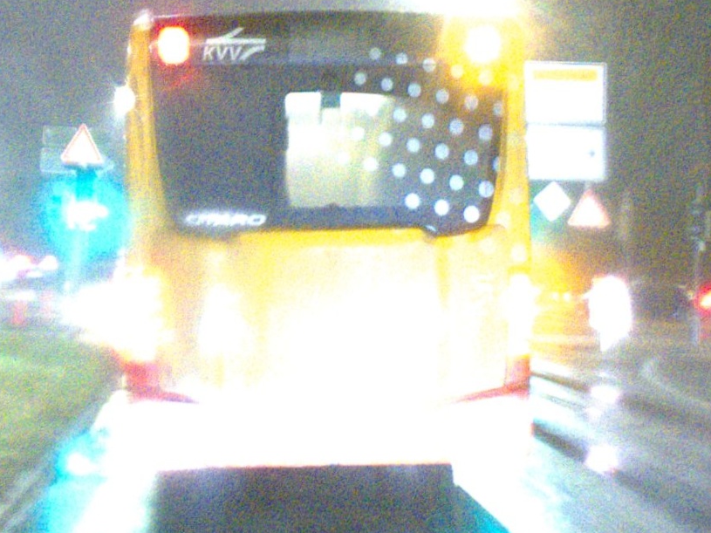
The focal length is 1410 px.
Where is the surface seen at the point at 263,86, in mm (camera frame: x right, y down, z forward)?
(-531, -981, 8056)

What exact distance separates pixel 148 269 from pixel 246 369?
30.8 inches

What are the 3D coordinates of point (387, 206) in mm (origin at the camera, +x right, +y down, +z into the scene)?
(183, -333, 8132)

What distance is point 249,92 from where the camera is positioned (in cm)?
805

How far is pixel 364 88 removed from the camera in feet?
26.8

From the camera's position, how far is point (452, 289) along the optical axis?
8.16m

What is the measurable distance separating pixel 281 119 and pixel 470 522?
2653mm

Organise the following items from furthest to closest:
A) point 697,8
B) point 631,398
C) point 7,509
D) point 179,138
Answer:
1. point 697,8
2. point 631,398
3. point 7,509
4. point 179,138

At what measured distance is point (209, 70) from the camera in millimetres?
8051

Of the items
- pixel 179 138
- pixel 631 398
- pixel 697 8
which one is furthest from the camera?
pixel 697 8

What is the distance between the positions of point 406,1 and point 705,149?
1753 centimetres

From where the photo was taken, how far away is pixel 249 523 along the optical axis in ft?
28.0

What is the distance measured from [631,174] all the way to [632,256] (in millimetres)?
6360

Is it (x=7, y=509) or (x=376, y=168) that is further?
(x=7, y=509)

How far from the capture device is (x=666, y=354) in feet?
83.5

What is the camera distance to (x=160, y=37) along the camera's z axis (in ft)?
26.5

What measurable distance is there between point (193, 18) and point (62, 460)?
433 centimetres

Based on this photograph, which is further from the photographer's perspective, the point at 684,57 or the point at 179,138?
the point at 684,57

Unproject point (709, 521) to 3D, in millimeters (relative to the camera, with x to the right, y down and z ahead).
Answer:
(2182, 1497, 8740)

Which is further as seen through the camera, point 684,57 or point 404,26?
point 684,57

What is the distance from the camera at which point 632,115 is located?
3093cm

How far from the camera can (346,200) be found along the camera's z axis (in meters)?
8.13

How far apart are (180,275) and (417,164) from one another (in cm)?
150
